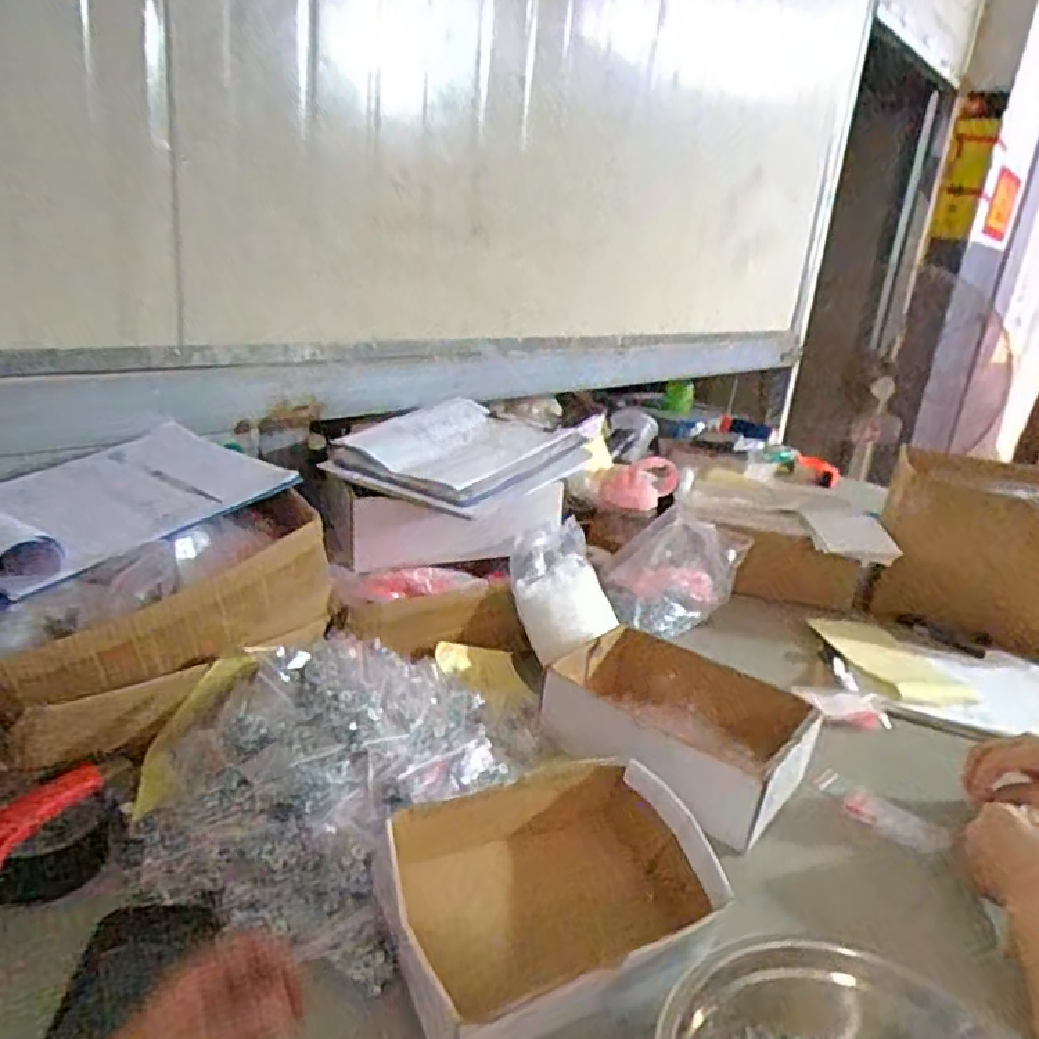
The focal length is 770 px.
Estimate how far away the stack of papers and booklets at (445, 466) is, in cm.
106.9
